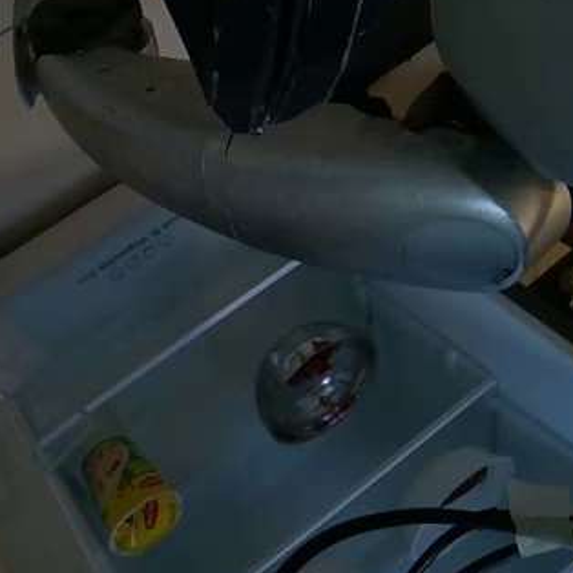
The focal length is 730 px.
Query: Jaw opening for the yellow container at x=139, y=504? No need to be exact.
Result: 0.07 metres
